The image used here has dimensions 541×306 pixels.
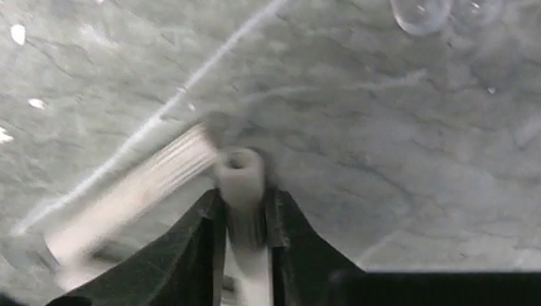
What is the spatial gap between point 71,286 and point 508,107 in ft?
0.443

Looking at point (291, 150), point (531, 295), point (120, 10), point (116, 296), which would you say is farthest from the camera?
point (291, 150)

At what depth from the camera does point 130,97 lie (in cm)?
13.5

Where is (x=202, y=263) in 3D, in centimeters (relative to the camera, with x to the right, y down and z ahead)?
(-1.3, 2.2, 10.9)

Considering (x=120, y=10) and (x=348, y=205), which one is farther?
(x=348, y=205)

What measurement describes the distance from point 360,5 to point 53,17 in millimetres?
70

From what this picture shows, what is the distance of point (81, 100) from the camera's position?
13.4 cm

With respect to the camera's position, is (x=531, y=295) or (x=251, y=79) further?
(x=251, y=79)

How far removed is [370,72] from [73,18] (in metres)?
0.071

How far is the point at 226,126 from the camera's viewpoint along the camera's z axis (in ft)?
0.462

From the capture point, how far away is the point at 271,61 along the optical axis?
0.132 meters

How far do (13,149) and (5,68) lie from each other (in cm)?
2.3

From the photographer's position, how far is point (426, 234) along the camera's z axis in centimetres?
16.4

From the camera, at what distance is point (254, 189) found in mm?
147

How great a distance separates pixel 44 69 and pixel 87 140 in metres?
0.021

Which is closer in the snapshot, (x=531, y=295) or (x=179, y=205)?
(x=531, y=295)

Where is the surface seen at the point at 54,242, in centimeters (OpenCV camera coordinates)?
(-6.2, 2.6, 15.7)

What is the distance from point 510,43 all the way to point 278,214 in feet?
0.233

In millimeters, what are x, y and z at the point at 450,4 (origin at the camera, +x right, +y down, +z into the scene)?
(42, -35, 127)

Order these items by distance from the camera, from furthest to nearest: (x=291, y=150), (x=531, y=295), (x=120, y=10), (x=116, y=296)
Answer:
(x=291, y=150), (x=120, y=10), (x=116, y=296), (x=531, y=295)

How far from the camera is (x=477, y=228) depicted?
0.164 meters

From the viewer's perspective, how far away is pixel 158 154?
0.470 ft

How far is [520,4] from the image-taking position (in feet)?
0.420
